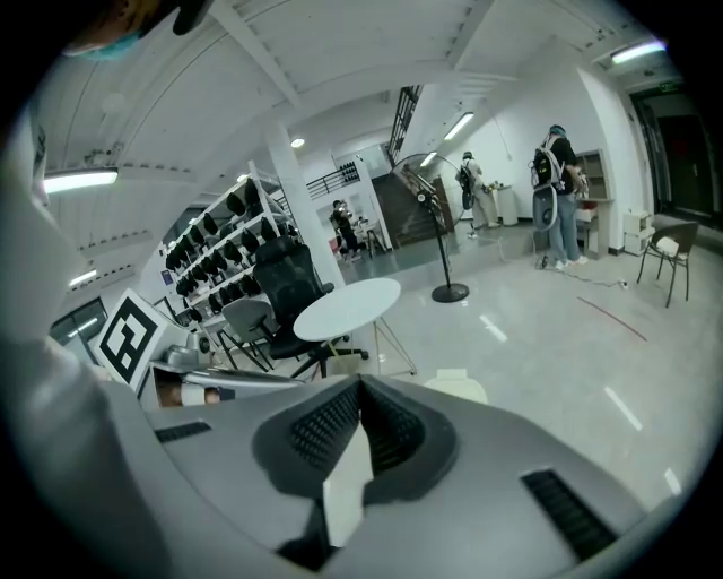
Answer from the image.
- Range to the bin at pixel x=458, y=388? (Unit: inches) Leave out the unit.
= 18.0
- I'd like the distance from the camera to point x=289, y=171. (Unit: inches) Leave out the unit.
= 65.4
- What is the depth value of point x=447, y=335? (Unit: inches) Leave out the unit.
= 48.6
- Tell which is farther away: point x=453, y=373 or point x=420, y=253.
= point x=420, y=253
- What distance separates the bin at pixel x=458, y=388 from point x=295, y=382? (Unit: inches) Leave out the unit.
= 20.6
- depth of point x=354, y=302
(Unit: inches) Leave out the unit.
= 28.1
- How far off is point x=480, y=325 from whoever took this picture? (Unit: inches) Leave out the unit.
= 46.7
- How far is point x=295, y=382 from me, looking through this camera? (Unit: inches) Leave out the unit.
= 5.6
